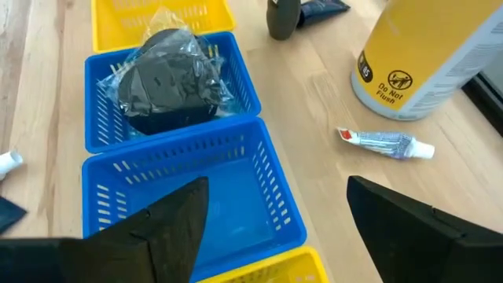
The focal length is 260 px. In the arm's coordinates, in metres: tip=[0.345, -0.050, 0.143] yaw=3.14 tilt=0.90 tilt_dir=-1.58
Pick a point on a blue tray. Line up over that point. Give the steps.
Blue tray: at (255, 228)
Where the gripper would land: (263, 243)
Gap right in the image: about -0.006 m
Gap up in the image: about 0.013 m
Image right, in the arm's axes = (cos(yaw), sin(yaw)) = (cos(3.14), sin(3.14)) = (-1.000, 0.002)
Image up, in the arm's axes = (-sin(yaw), cos(yaw)) = (-0.002, -1.000)
Move = gap right * image right + gap up * image up = -0.006 * (-1.000, 0.002) + 0.013 * (-0.002, -1.000) = (0.006, -0.013) m
Goal = tip + move = (0.345, -0.050) + (0.006, -0.013) = (0.351, -0.063) m
Distance to move = sqrt(0.006^2 + (-0.013)^2) = 0.014 m
Lined up already (within 0.02 m)? 0.014 < 0.02, so yes
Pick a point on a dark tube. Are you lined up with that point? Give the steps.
Dark tube: at (311, 16)
Where the gripper would land: (263, 243)
Gap right in the image: about 0.074 m
Gap up in the image: about 0.298 m
Image right, in the arm's axes = (cos(yaw), sin(yaw)) = (cos(3.14), sin(3.14)) = (-1.000, 0.002)
Image up, in the arm's axes = (-sin(yaw), cos(yaw)) = (-0.002, -1.000)
Move = gap right * image right + gap up * image up = 0.074 * (-1.000, 0.002) + 0.298 * (-0.002, -1.000) = (-0.075, -0.298) m
Goal = tip + move = (0.345, -0.050) + (-0.075, -0.298) = (0.270, -0.348) m
Distance to move = sqrt((-0.075)^2 + (-0.298)^2) = 0.307 m
Lined up (within 0.02 m)? 0.307 >= 0.02, so no
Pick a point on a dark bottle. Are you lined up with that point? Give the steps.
Dark bottle: at (278, 16)
Where the gripper would land: (263, 243)
Gap right in the image: about 0.023 m
Gap up in the image: about 0.260 m
Image right, in the arm's axes = (cos(yaw), sin(yaw)) = (cos(3.14), sin(3.14)) = (-1.000, 0.002)
Image up, in the arm's axes = (-sin(yaw), cos(yaw)) = (-0.002, -1.000)
Move = gap right * image right + gap up * image up = 0.023 * (-1.000, 0.002) + 0.260 * (-0.002, -1.000) = (-0.024, -0.260) m
Goal = tip + move = (0.345, -0.050) + (-0.024, -0.260) = (0.321, -0.310) m
Distance to move = sqrt((-0.024)^2 + (-0.260)^2) = 0.261 m
Lined up (within 0.02 m)? 0.261 >= 0.02, so no
